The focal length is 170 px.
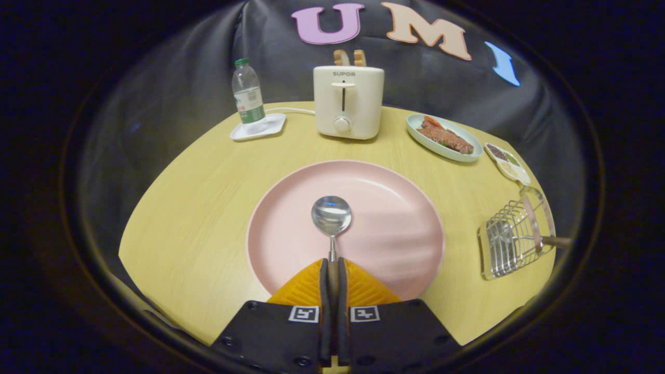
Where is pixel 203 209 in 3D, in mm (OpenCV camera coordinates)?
(-221, 30, 219)

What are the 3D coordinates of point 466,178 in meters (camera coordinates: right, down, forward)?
(0.255, -0.034, 0.262)

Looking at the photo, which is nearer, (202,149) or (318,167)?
(318,167)

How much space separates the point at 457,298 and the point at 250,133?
0.54 metres

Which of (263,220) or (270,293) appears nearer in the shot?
(270,293)

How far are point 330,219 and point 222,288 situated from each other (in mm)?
176

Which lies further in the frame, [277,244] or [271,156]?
[271,156]

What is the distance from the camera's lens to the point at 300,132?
36.2 centimetres

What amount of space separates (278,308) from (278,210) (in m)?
0.15

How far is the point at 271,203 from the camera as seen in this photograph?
0.20 m

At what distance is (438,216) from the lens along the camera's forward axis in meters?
0.17

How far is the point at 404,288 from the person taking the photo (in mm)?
139

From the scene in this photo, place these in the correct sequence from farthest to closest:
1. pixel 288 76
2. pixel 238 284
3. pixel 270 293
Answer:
pixel 288 76 → pixel 238 284 → pixel 270 293

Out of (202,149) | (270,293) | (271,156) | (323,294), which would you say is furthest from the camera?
(202,149)

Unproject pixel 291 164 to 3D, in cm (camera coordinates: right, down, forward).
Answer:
(-7.8, -5.9, 28.8)

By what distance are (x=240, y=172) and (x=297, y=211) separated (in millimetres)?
162

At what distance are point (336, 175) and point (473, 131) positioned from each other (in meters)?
0.58

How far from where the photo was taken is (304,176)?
228 millimetres

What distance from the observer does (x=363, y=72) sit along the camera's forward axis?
0.20 metres

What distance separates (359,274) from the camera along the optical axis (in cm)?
11.4

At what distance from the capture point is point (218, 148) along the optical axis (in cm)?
34.1

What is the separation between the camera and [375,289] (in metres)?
0.09

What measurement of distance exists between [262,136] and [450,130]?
1.452 feet
